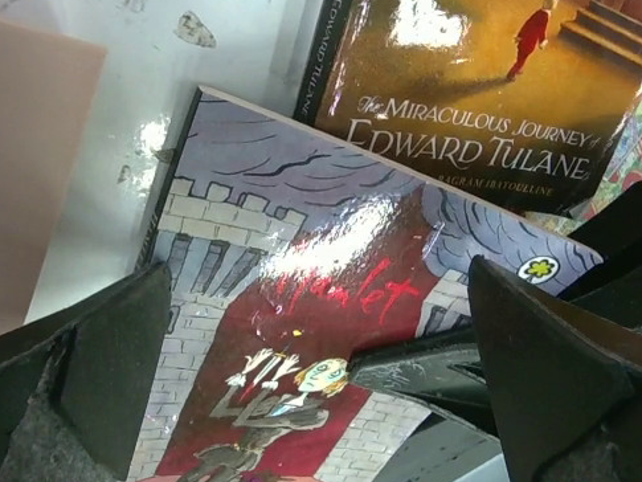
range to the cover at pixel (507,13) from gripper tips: 9.2 cm.
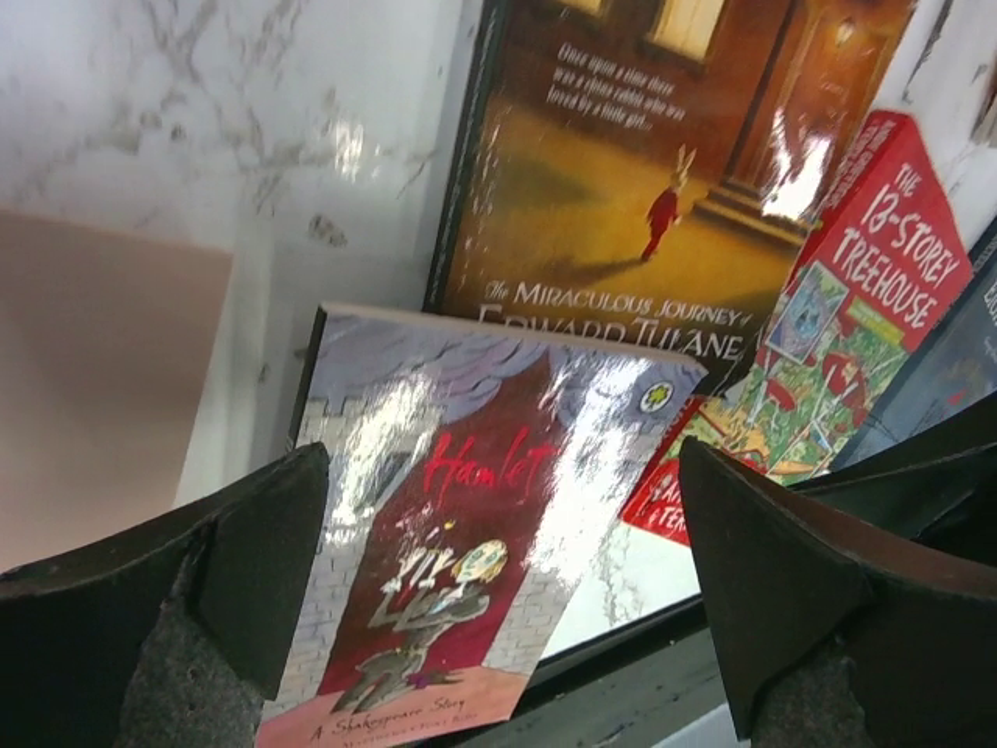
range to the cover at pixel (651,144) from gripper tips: 9.6 cm.
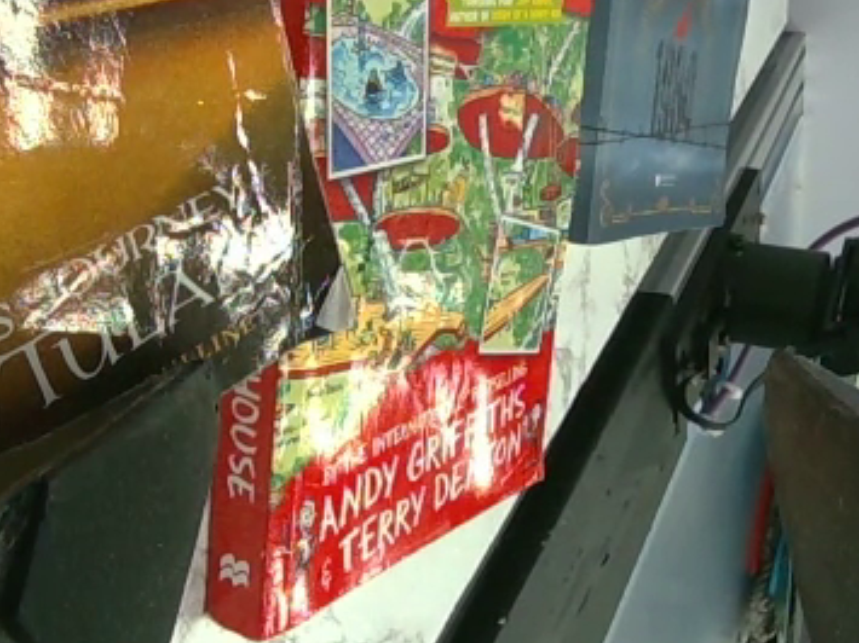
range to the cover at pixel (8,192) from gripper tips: 7.2 cm.
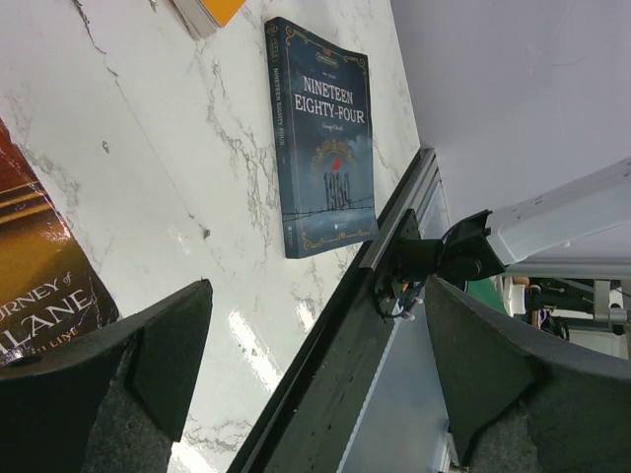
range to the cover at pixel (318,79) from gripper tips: 28.5 cm.
